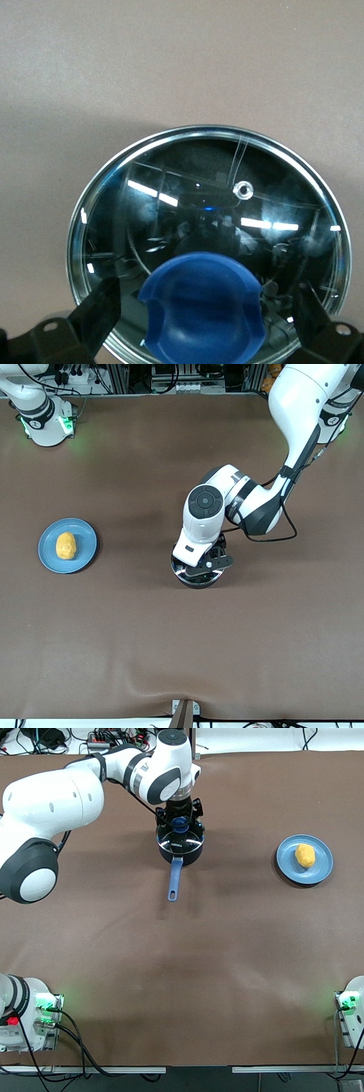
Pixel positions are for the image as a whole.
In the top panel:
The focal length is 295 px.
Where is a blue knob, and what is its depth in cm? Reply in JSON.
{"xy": [200, 311], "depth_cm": 13.6}
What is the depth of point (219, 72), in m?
0.239
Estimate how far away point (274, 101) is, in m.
0.243
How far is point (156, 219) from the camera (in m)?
0.192
